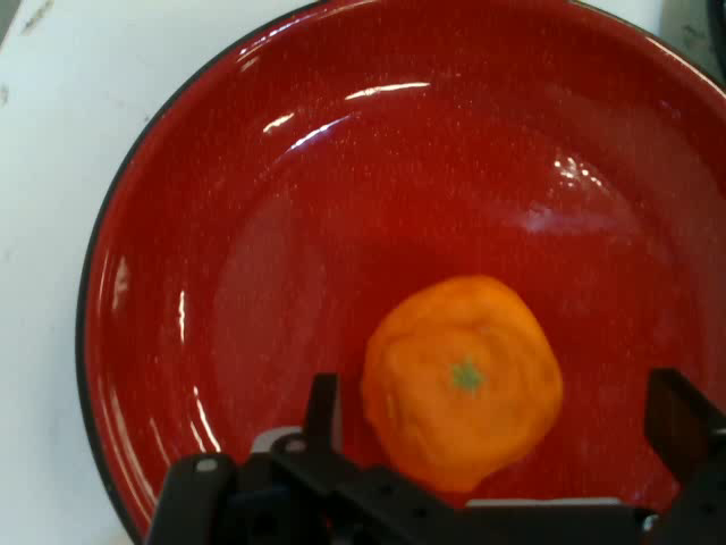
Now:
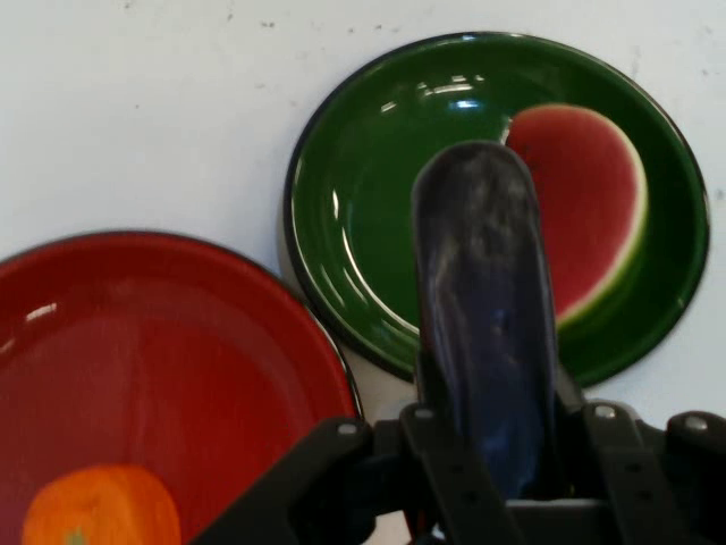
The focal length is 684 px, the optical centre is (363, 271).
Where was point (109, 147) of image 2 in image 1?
out of view
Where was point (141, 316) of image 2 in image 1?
[483, 110]
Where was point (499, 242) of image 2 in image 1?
out of view
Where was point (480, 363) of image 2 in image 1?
out of view
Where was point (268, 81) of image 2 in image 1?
out of view
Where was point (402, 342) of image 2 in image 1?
out of view
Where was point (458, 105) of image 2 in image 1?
out of view
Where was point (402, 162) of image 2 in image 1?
out of view
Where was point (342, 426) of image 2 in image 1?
on the gripper
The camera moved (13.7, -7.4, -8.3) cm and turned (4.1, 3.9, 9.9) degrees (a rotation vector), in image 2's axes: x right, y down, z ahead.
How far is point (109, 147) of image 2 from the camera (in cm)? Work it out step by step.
Match in image 1: out of view, so can't triangulate
Depth by eye ≈ 41.8 cm
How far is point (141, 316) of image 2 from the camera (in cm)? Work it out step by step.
Match in image 1: (483, 110)
Lens distortion: small
With the camera's turn undone = (483, 110) rotated by (-4.1, -3.9, -9.9) degrees = (410, 148)
Disparity in x = 410 - 141 = 269 px
Pixels from centre = 410 - 363 = 47 px
Depth = (focal length * move right - pixels from centre * move ahead) / disparity = (684 * 13.7 - 47 * (-8.3)) / 269 = (9370.8 - (-390.1)) / 269 = 9760.9 / 269 = 36.3 cm
